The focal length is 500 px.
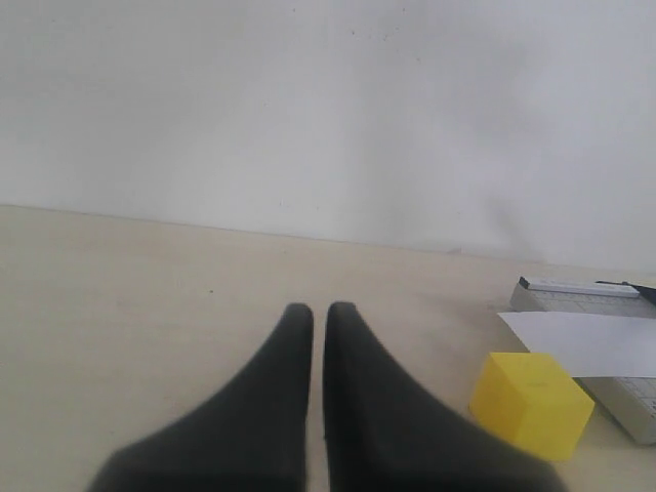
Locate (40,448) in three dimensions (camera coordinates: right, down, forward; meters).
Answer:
(-0.191, 0.150, 0.340)

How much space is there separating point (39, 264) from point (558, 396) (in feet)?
1.704

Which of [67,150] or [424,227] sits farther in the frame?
[424,227]

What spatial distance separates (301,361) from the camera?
0.285ft

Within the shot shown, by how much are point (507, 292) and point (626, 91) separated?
322 millimetres

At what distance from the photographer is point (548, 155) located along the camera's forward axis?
2.388 ft

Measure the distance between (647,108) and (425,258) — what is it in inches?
14.64

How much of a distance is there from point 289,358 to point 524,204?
0.738 meters

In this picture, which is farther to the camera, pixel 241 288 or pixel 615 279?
pixel 615 279

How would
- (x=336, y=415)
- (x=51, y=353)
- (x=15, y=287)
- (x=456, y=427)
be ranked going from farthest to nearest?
1. (x=15, y=287)
2. (x=51, y=353)
3. (x=336, y=415)
4. (x=456, y=427)

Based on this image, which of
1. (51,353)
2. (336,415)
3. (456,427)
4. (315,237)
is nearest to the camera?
(456,427)

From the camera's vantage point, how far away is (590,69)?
26.75 inches

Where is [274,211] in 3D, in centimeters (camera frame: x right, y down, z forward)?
(-7.3, -1.7, 71.2)

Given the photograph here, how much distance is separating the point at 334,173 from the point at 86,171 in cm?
32.5

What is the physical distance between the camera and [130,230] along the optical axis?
0.663 m

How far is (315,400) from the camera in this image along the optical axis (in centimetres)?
11.3

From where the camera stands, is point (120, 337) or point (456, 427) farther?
point (120, 337)

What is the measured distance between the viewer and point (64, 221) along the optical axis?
2.142ft

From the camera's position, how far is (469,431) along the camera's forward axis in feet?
0.214

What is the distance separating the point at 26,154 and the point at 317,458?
1.735 ft

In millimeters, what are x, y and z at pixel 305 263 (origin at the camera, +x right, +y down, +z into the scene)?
(-26, 53, 656)

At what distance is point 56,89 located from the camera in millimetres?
615

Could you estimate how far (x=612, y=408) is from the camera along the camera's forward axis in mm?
472
